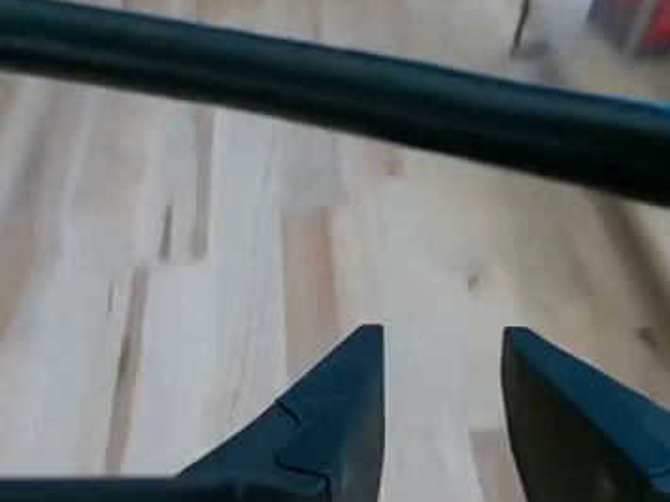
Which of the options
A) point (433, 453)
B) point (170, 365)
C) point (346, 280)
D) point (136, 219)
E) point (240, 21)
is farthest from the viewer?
point (240, 21)

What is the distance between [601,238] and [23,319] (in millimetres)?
338

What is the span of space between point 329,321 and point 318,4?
0.330 m

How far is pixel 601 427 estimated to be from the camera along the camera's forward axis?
0.065m

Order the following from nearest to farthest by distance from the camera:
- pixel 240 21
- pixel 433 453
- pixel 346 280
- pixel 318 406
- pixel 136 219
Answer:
1. pixel 318 406
2. pixel 433 453
3. pixel 346 280
4. pixel 136 219
5. pixel 240 21

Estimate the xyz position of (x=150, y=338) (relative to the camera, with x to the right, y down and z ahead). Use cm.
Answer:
(-9.7, 4.7, 33.3)

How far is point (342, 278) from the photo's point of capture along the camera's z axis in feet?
1.167

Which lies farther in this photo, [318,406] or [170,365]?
[170,365]

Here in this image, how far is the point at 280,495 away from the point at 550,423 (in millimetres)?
50

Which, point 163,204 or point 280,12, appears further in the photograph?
point 280,12

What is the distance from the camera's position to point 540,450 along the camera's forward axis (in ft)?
0.270

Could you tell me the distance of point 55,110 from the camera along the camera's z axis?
45.3cm

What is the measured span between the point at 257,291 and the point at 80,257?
108mm

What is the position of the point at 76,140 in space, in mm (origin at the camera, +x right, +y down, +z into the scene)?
(-176, -76, 433)

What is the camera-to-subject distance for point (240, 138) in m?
0.432

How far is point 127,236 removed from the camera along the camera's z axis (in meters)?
0.378

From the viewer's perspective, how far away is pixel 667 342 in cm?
32.3

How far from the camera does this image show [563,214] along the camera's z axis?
0.385 m

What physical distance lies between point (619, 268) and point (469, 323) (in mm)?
104

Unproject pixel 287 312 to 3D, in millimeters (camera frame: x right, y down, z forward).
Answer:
(-25, 34, 342)

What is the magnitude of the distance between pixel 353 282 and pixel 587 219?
158mm

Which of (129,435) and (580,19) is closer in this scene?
(129,435)

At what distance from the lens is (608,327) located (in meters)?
0.330
